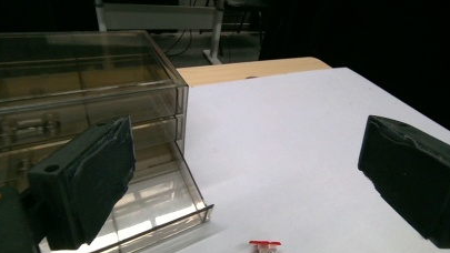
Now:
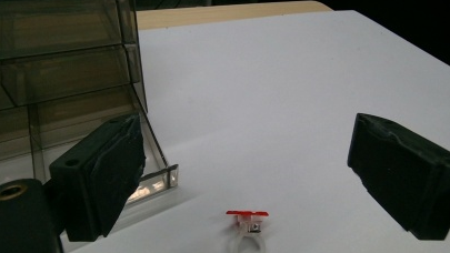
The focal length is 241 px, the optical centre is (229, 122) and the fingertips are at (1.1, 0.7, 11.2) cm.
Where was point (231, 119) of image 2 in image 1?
[250, 165]
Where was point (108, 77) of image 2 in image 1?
[161, 137]
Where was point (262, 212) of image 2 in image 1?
[276, 242]
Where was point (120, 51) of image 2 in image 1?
[172, 119]
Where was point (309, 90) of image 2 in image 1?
[312, 141]
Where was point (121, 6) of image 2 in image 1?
[179, 91]
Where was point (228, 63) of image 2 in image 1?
[243, 118]
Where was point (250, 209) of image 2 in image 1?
[267, 239]
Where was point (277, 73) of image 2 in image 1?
[285, 126]
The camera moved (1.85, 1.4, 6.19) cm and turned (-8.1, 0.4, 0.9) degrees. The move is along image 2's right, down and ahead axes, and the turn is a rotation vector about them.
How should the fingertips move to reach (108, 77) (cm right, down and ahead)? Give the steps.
In image 1: (161, 137)
Lens distortion: small
With the camera's turn undone = (161, 137) rotated by (8.1, -0.4, -0.9) degrees = (159, 104)
Shift in x = 159 − 108 = 51 px
Pixels from centre = 159 − 229 = -70 px
Depth = (focal length × move right − pixels from centre × move ahead) / shift = (241 × 1.85 − (-70) × 6.19) / 51 = (445.85 − (-433.3)) / 51 = 879.15 / 51 = 17.2 cm
Right of the camera = (x − centre x) × depth / focal length = (108 − 229) × 17.2 / 241 = -8.6 cm
Down from the camera = (y − centre y) × depth / focal length = (77 − 122) × 17.2 / 241 = -3.2 cm
From the fingertips = (right, down, depth) − fingertips = (-8.6, -3.2, 17.2) − (1.1, 0.7, 11.2) = (-9.7, -3.9, 6.0) cm
Between the fingers? no
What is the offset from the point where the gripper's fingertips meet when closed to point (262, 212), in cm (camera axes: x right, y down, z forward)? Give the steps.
In image 1: (276, 242)
Lens distortion: small
With the camera's turn undone = (276, 242) rotated by (8.1, -0.4, -0.9) degrees = (273, 201)
Shift in x = 273 − 262 = 11 px
Pixels from centre = 273 − 229 = 44 px
Depth = (focal length × move right − pixels from centre × move ahead) / shift = (241 × 1.85 − 44 × 6.19) / 11 = (445.85 − 272.36) / 11 = 173.49 / 11 = 15.8 cm
Right of the camera = (x − centre x) × depth / focal length = (262 − 229) × 15.8 / 241 = 2.2 cm
Down from the camera = (y − centre y) × depth / focal length = (212 − 122) × 15.8 / 241 = 5.9 cm
From the fingertips = (right, down, depth) − fingertips = (2.2, 5.9, 15.8) − (1.1, 0.7, 11.2) = (1.1, 5.2, 4.6) cm
Between the fingers? no
